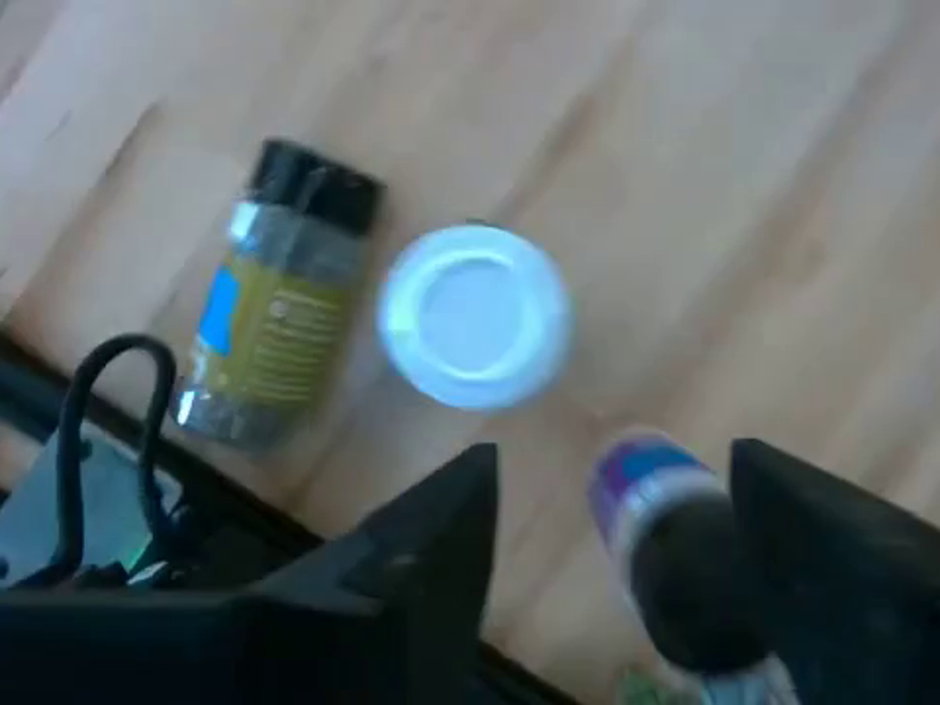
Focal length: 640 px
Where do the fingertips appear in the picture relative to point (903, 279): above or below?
below
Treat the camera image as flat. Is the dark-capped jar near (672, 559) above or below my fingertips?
below
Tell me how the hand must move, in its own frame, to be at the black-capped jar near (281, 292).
10.1 cm to the left, 0.3 cm up, 11.1 cm forward
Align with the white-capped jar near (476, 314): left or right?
left
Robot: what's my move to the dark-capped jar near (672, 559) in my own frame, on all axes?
2.4 cm to the right, 5.6 cm down, 4.8 cm forward
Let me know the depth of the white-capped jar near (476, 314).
15.3 cm
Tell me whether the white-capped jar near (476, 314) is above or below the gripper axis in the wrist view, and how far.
1.3 cm up
